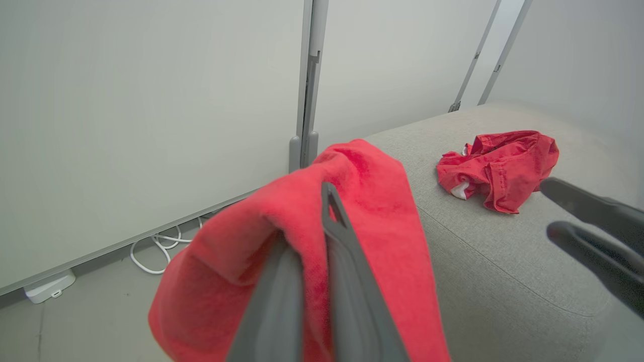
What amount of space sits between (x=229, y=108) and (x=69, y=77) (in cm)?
29.7

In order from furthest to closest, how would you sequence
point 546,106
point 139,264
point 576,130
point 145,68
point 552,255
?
point 546,106, point 576,130, point 139,264, point 145,68, point 552,255

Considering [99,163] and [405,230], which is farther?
[99,163]

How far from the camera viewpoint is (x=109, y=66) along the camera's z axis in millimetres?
423

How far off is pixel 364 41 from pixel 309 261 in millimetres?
844

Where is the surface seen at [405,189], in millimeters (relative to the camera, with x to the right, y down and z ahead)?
(45, 8, 131)

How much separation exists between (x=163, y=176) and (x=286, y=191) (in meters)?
0.633

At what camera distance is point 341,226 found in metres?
0.078

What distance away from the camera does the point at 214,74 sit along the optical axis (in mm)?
548

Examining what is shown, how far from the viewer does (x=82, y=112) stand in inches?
16.96

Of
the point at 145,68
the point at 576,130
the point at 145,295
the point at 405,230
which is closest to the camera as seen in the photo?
the point at 405,230

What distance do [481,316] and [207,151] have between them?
2.186 feet

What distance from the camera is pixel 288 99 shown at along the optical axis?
2.335 feet

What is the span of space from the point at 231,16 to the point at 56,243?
2.066 feet

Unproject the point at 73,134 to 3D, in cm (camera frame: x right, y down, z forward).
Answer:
(-46.8, -7.5, 43.8)

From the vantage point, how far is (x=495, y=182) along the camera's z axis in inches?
15.13

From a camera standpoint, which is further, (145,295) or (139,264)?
(139,264)

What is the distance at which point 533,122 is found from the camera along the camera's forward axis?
2.600ft

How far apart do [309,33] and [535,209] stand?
64.2 centimetres

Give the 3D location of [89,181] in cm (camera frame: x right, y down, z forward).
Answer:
(-48.9, 1.5, 49.4)

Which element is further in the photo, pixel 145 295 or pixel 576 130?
pixel 576 130

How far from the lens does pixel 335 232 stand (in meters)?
0.076

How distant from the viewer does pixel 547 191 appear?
4.88 inches
